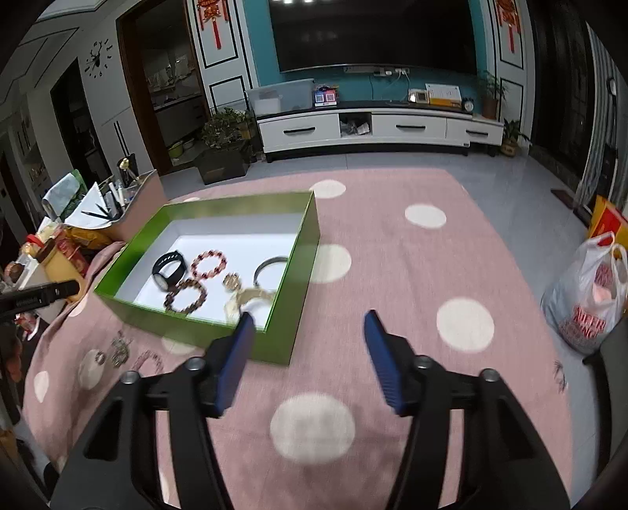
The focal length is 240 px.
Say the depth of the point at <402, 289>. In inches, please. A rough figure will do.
The point at <402, 289> sits about 10 inches away.

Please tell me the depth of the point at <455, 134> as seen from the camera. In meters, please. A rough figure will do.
It's roughly 1.47 meters from the lens.

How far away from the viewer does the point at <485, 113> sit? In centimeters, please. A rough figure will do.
Roughly 142 centimeters from the viewpoint.

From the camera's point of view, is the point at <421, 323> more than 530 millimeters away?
No

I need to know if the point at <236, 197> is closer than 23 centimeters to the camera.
No

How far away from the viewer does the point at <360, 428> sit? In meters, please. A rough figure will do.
Its depth is about 0.16 meters.

